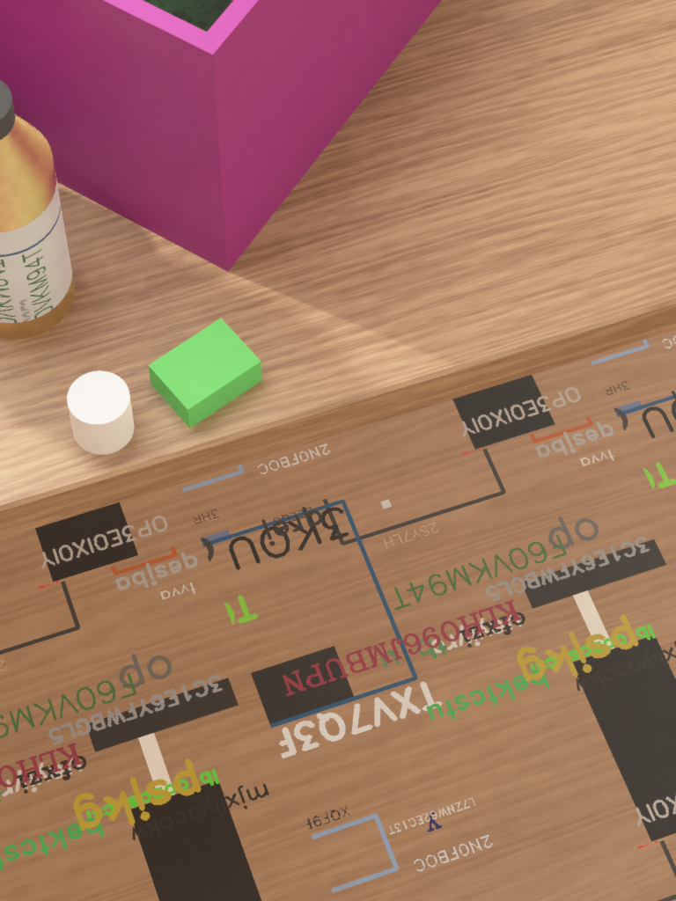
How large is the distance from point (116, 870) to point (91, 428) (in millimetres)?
811

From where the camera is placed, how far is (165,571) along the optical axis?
197.2cm

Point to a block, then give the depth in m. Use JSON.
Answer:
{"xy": [205, 372], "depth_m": 1.130}

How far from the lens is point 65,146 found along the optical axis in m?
1.175

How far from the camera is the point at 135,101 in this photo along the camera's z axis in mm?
1103

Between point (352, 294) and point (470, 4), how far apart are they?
200 mm

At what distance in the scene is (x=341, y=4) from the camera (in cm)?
114.3

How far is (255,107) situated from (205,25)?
4.72 inches

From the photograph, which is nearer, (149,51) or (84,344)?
(149,51)

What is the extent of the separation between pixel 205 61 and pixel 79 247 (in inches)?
7.03

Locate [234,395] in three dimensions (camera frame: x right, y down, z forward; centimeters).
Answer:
(-5.1, -2.7, 114.1)

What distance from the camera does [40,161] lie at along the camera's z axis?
3.523ft

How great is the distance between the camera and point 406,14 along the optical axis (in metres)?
1.232

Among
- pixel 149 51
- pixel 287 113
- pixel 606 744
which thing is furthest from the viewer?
pixel 606 744

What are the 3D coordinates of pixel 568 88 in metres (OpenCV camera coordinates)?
(0.123, -0.193, 1.240)

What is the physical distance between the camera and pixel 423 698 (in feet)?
6.280

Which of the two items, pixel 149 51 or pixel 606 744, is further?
pixel 606 744

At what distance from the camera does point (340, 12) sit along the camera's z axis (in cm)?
114.6
